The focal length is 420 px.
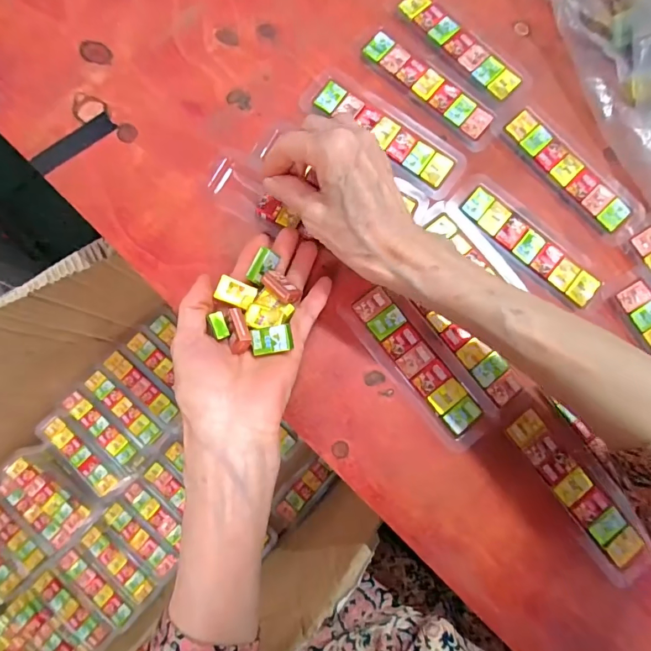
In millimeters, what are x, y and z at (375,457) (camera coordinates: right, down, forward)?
(36, 94, 295)

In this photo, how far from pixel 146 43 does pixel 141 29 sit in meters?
0.014

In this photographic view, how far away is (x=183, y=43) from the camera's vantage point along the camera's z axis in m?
0.343

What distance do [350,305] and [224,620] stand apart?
0.209 metres

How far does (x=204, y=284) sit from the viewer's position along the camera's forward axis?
0.274 m

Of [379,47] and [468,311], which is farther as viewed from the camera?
[379,47]

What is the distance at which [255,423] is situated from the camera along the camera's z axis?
23.0cm

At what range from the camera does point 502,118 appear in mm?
338

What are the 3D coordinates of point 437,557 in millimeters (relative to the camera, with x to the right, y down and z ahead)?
(77, 160, 286)

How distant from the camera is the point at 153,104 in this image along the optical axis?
330 millimetres

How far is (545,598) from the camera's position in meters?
0.284

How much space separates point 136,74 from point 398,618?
1.617ft

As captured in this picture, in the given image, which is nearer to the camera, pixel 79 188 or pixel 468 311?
pixel 468 311

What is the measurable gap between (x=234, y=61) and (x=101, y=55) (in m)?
0.105

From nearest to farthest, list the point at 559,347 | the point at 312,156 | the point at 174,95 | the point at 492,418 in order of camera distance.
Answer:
the point at 559,347
the point at 312,156
the point at 492,418
the point at 174,95

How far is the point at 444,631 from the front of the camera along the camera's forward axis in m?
0.316

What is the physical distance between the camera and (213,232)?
316mm

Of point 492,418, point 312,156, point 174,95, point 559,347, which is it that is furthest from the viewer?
point 174,95

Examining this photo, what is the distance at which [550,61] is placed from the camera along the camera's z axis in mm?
357

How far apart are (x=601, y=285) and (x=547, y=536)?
0.189m

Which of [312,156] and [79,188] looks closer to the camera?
[312,156]

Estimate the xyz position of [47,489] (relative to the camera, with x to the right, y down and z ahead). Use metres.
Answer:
(-0.369, 0.217, 0.552)

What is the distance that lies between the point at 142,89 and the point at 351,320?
25.0 centimetres
